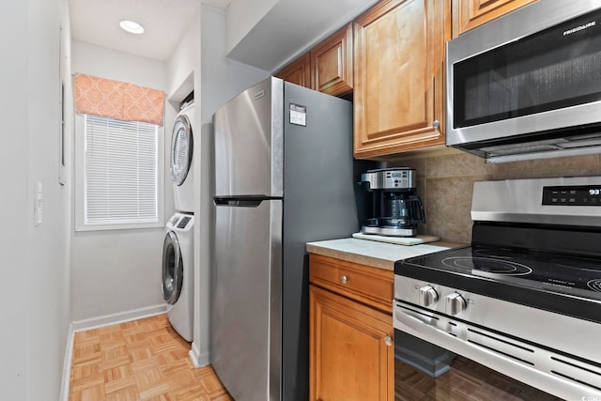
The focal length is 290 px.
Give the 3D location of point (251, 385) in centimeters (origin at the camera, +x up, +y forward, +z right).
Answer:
(-99, 154, -26)

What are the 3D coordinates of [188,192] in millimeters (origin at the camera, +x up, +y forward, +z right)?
(73, 2508, -975)

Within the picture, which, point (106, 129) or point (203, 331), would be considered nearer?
point (203, 331)

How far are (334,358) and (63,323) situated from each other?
1.73 metres

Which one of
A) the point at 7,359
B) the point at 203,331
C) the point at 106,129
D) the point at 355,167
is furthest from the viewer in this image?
the point at 106,129

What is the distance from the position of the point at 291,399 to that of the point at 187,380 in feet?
2.97

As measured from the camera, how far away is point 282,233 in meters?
1.45

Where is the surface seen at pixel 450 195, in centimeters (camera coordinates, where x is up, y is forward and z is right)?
(3, 154, 80)

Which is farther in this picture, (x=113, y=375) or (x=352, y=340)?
(x=113, y=375)

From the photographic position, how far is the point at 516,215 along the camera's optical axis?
1235mm

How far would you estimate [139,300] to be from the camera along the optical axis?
3035 millimetres

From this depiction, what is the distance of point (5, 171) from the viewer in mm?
542

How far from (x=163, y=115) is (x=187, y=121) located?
0.91 metres

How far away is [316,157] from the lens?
158 centimetres

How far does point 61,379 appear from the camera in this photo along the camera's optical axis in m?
1.58

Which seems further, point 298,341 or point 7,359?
point 298,341

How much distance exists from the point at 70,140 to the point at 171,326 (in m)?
1.94

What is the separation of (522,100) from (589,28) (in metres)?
0.24

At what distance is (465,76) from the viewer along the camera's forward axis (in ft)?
3.75

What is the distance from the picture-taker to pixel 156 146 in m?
3.17

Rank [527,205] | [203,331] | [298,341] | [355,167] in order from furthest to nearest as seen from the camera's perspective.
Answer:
[203,331] → [355,167] → [298,341] → [527,205]

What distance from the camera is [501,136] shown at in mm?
1045

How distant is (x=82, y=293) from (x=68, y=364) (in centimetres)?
97
